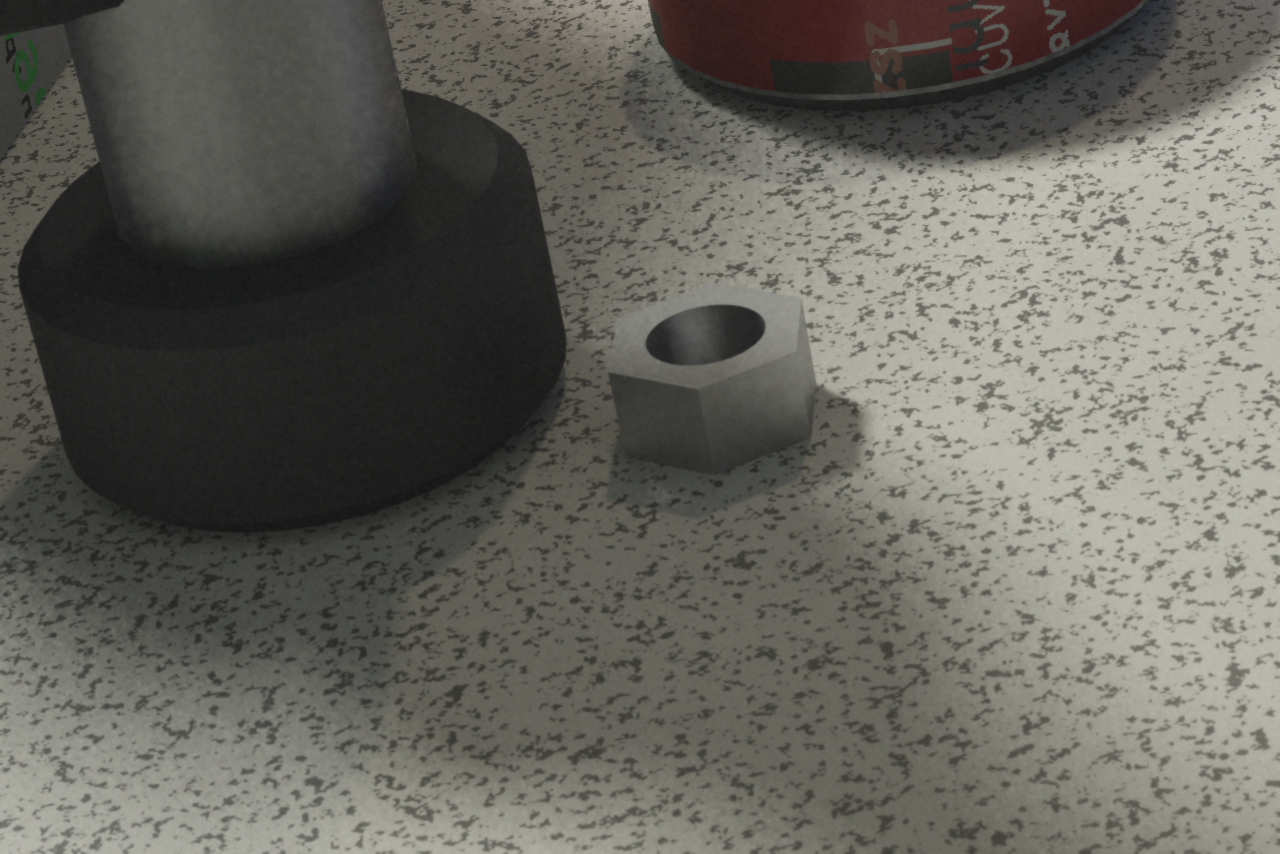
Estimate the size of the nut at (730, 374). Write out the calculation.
Physical span: about 2.7 cm
Opposite edges: (613, 398), (811, 359)
Span in pixels = sqrt((811 - 613)^2 + (398 - 359)^2) = 202 px
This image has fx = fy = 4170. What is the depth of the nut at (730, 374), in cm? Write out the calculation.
Distance = focal length * physical span / span in pixels = 4170 * 2.7 / 202 = 55.7 cm
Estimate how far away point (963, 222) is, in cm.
61.0
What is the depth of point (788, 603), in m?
0.529
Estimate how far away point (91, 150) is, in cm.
68.4
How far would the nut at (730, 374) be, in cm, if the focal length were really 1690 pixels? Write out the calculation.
Distance = focal length * physical span / span in pixels = 1690 * 2.7 / 202 = 22.6 cm
